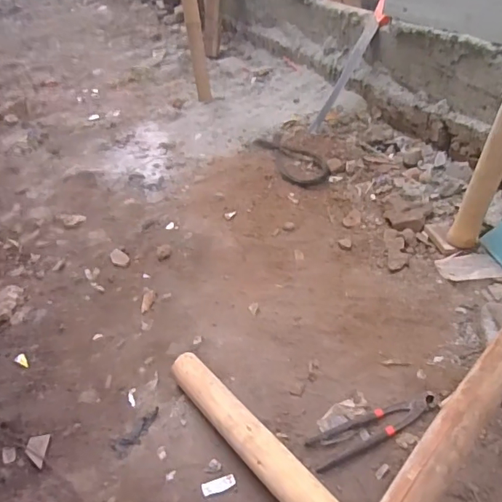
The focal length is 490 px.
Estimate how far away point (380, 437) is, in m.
0.761
